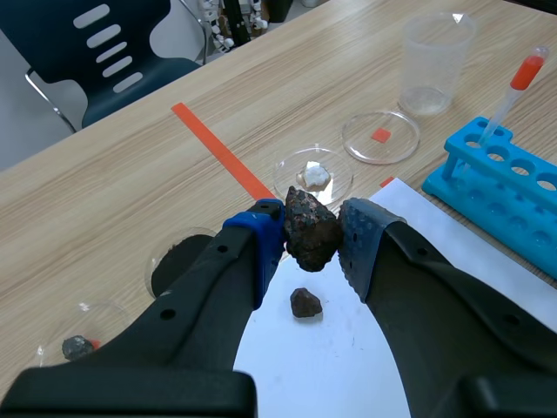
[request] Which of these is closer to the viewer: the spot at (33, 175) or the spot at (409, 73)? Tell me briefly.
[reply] That's the spot at (409, 73).
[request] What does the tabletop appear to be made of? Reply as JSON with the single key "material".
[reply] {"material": "wood or wood-effect laminate"}
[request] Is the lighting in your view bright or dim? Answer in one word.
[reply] Bright
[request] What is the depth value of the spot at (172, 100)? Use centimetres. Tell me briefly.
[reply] Maybe 53 cm.
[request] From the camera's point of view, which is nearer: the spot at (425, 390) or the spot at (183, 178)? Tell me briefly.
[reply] That's the spot at (425, 390).
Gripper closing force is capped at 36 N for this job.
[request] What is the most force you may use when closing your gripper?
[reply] The gripper closing force is capped at 36 N.
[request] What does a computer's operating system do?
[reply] It manages the computer's hardware and lets other programs run on it.
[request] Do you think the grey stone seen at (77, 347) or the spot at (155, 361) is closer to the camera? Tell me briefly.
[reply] That's the spot at (155, 361).
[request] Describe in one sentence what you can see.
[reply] A gripper holds a dark, rough rock above a table with white paper, another small rock, several clear round dishes, a plastic cup and a blue tube rack.
